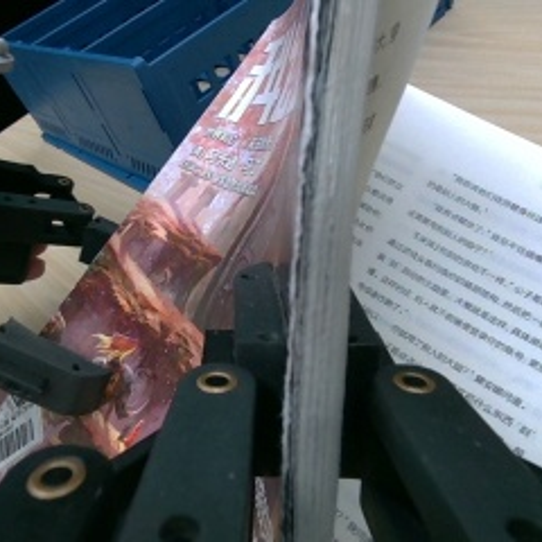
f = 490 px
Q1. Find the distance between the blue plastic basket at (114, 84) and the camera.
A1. 25.8 centimeters

